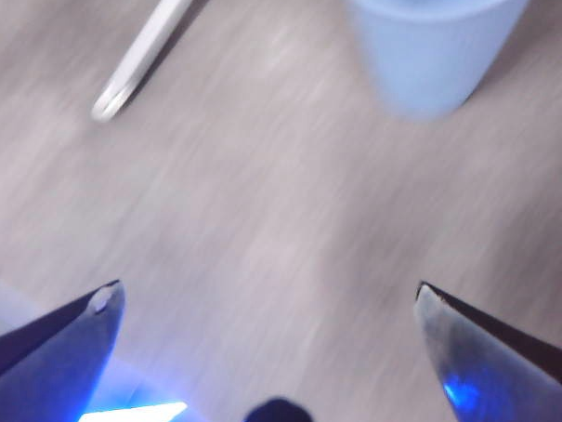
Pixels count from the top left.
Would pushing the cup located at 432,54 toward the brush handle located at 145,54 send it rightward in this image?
No.
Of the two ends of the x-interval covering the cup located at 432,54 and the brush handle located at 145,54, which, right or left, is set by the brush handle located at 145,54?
Left.
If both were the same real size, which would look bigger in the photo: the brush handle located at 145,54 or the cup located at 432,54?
The cup.
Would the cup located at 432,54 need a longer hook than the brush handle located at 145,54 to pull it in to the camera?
No.
